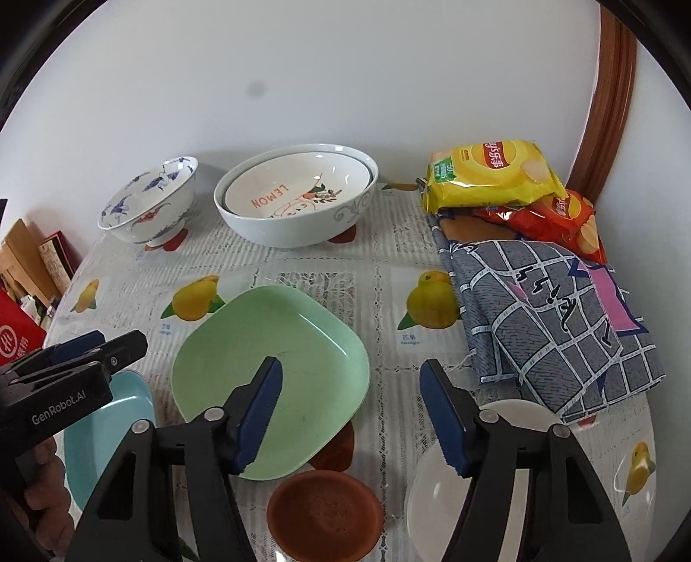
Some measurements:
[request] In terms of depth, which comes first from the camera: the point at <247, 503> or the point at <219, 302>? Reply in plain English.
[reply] Between the point at <247, 503> and the point at <219, 302>, the one more in the foreground is the point at <247, 503>.
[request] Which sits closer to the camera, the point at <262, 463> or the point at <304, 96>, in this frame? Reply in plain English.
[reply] The nearer to the camera, of the point at <262, 463> and the point at <304, 96>, is the point at <262, 463>.
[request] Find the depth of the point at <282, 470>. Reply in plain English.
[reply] Seen from the camera, the point at <282, 470> lies at a depth of 14.0cm.
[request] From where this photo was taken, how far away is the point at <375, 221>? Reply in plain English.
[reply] The point at <375, 221> has a depth from the camera of 33.1cm.
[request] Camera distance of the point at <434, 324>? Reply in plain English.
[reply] The point at <434, 324> is at a depth of 23.7cm.
